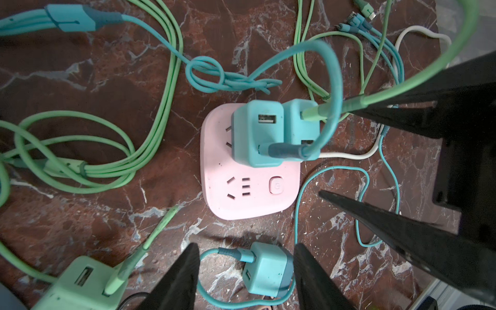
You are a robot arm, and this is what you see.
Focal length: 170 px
- How far and in which direction is the socket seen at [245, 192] from the gripper's fingertips? Give it as x, y, z in mm using camera axes x right, y down, z forward.
= (0, -19, 64)
- where's the plug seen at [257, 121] relative to the fingertips? xyz in mm, axes x right, y down, z forward
= (7, -70, 15)
